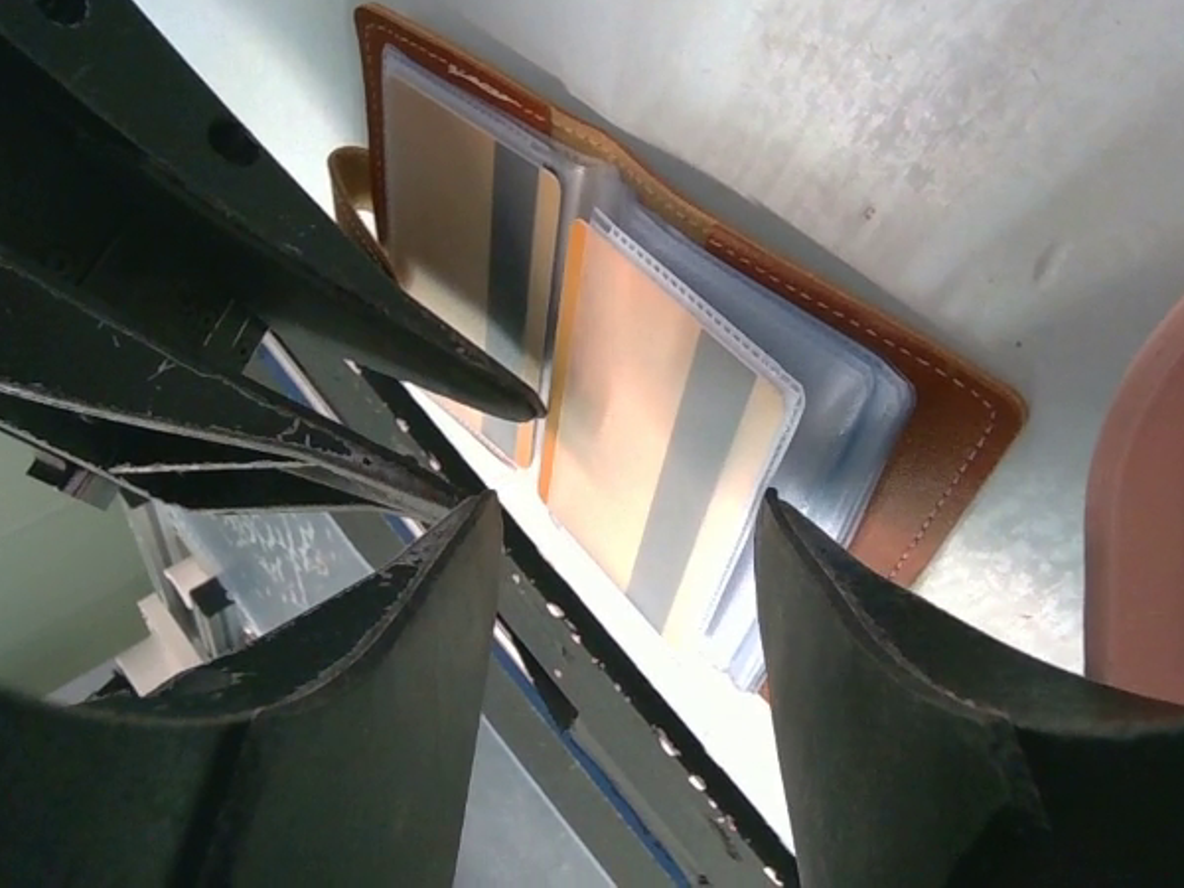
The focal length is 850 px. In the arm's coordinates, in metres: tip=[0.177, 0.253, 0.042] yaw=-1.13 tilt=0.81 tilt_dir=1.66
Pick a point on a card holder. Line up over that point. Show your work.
Card holder: pixel (967, 409)
Going straight down, the gripper lands at: (697, 461)
Offset right in the image ≈ 0.042 m
Offset up in the image ≈ 0.029 m
Image right, in the arm's axes = (cos(yaw), sin(yaw)) = (cos(-1.13), sin(-1.13)) = (0.427, -0.904)
Image up, in the arm's axes = (-sin(yaw), cos(yaw)) = (0.904, 0.427)
Move = offset right * image right + offset up * image up = 0.042 * (0.427, -0.904) + 0.029 * (0.904, 0.427) = (0.044, -0.026) m
Target = tip + move = (0.177, 0.253) + (0.044, -0.026) = (0.221, 0.227) m
Distance to move = sqrt(0.044^2 + (-0.026)^2) = 0.051 m
Lined up already (within 0.02 m)? 0.051 >= 0.02, so no
